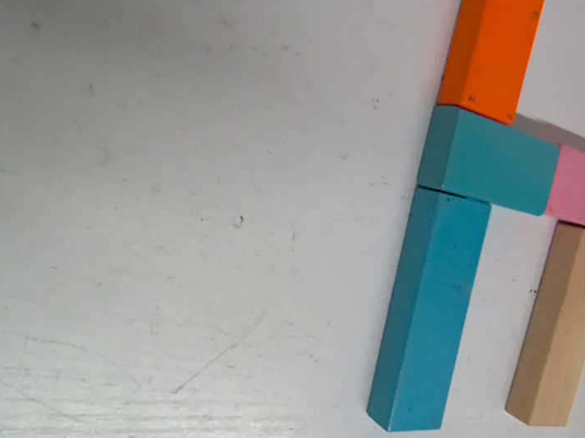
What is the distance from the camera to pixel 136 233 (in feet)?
0.559

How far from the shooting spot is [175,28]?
0.542ft

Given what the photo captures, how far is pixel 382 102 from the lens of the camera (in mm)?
202

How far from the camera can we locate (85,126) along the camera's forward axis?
15.9 cm

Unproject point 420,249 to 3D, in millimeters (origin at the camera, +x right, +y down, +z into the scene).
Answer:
(49, 11, 212)

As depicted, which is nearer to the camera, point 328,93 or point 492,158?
point 328,93

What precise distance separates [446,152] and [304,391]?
0.326ft

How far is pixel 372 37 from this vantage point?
0.195 m

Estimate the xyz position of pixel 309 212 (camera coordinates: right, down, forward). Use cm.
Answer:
(0.6, -0.2, 19.7)

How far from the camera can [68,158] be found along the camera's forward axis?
158mm

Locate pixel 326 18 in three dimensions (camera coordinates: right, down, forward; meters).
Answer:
(0.012, -0.063, 0.186)

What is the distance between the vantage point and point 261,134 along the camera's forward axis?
0.600 ft

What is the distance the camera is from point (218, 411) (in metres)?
0.194

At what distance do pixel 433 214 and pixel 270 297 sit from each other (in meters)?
0.068

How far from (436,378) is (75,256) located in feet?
0.473

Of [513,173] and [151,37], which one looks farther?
[513,173]

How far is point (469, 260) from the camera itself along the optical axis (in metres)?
0.219

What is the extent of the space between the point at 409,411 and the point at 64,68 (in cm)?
16.9

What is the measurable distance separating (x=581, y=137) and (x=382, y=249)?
11.7 centimetres

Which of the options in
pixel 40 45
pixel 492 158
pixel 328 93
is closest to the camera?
pixel 40 45

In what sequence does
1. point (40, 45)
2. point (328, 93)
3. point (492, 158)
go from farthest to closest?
point (492, 158), point (328, 93), point (40, 45)

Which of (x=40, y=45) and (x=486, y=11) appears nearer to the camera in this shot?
(x=40, y=45)

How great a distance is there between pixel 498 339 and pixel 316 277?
0.344ft
